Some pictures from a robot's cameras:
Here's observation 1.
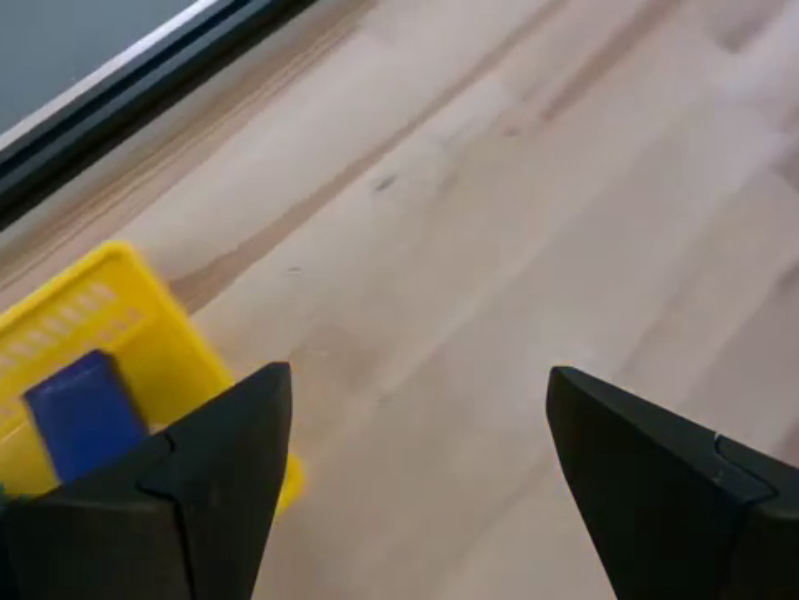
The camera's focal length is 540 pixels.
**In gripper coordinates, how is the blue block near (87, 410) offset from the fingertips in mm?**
118 mm to the left; 51 mm down; 79 mm forward

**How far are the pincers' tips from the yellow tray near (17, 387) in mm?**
~181 mm

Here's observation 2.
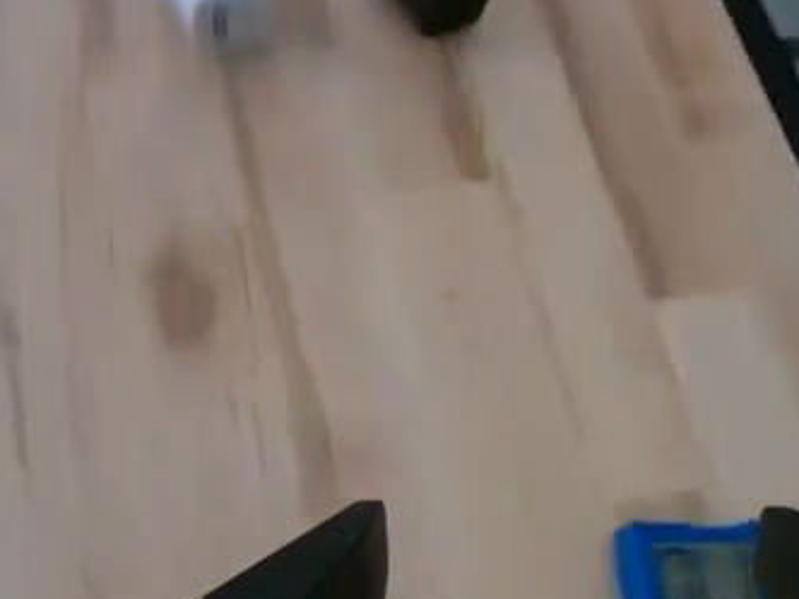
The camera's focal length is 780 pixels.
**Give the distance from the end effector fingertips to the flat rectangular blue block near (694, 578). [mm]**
~131 mm

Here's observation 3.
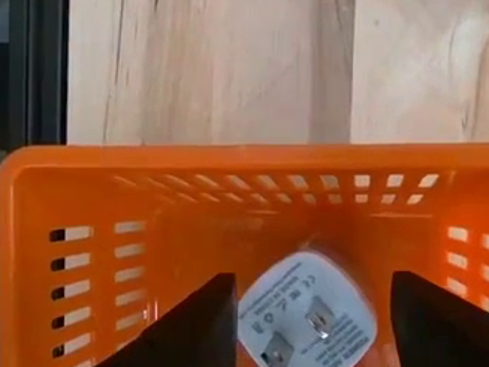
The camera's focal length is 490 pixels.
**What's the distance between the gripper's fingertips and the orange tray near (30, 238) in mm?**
~68 mm

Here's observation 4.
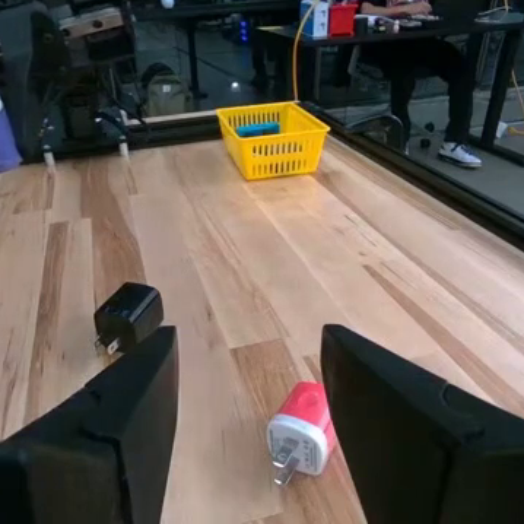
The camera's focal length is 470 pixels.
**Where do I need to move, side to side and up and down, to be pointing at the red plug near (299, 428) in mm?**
31 mm to the right; 95 mm down

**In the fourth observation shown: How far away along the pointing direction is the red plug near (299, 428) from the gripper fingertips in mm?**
~84 mm

